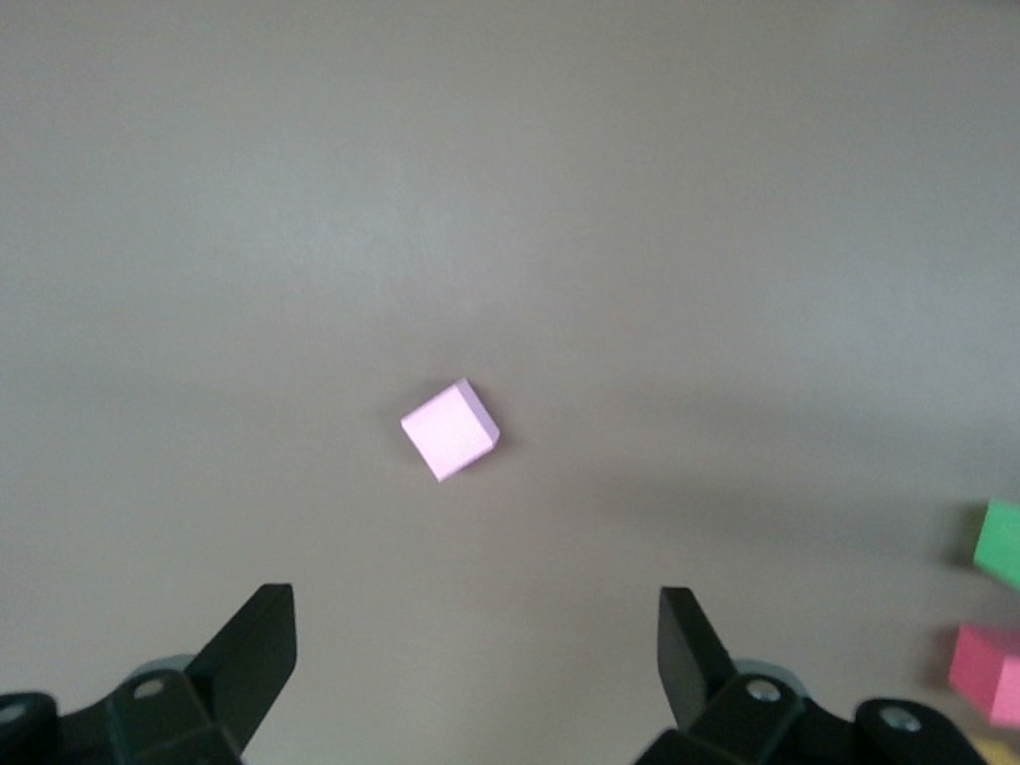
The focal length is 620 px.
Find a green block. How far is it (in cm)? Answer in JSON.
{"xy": [996, 553], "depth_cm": 55.2}
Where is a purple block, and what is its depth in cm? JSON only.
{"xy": [451, 429], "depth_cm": 54.1}
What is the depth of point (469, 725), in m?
0.637
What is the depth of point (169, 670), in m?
0.111
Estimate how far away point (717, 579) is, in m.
0.601
